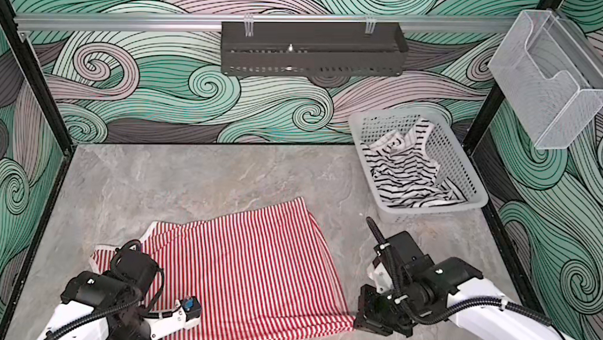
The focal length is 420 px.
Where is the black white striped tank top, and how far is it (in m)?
(405, 174), 1.133 m
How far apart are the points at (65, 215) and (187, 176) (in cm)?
32.7
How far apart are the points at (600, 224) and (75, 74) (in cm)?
122.1
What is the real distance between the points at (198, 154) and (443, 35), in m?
0.70
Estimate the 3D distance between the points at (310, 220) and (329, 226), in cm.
4.9
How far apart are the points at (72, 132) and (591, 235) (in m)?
1.29
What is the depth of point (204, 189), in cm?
113.5
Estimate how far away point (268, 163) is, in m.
1.20
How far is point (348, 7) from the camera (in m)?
0.96
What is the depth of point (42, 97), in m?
1.11
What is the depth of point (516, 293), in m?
0.95
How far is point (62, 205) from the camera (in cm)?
109.2
